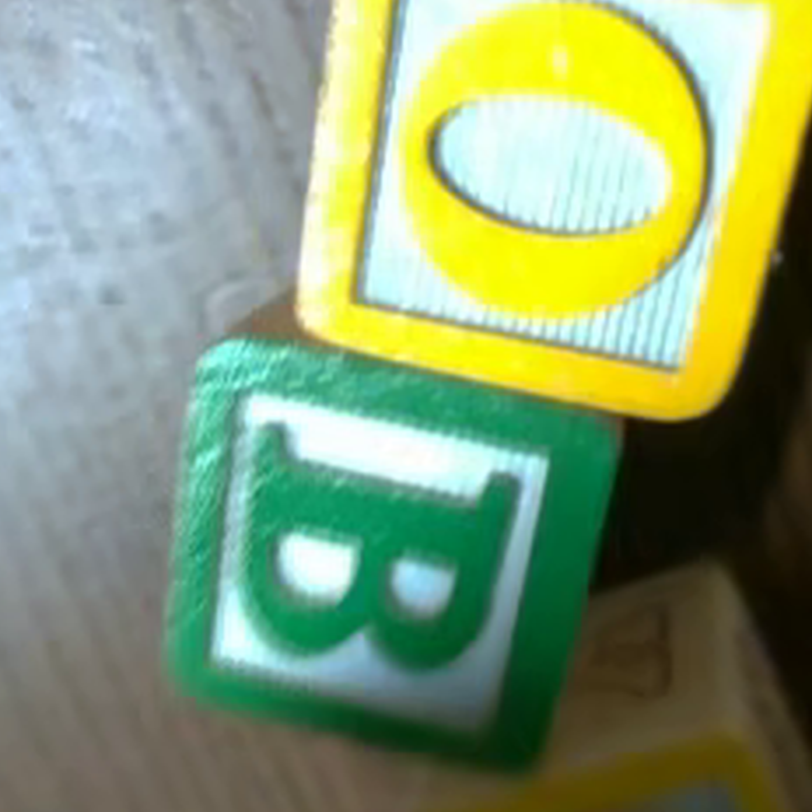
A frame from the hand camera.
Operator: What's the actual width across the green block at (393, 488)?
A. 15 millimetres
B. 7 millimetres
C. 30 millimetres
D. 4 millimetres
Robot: C
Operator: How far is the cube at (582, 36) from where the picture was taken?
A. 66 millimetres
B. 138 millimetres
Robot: A
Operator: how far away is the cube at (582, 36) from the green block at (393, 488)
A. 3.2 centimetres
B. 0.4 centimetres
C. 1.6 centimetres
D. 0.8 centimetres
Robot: A
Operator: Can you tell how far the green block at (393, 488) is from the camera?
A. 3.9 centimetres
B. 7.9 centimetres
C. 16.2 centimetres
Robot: B
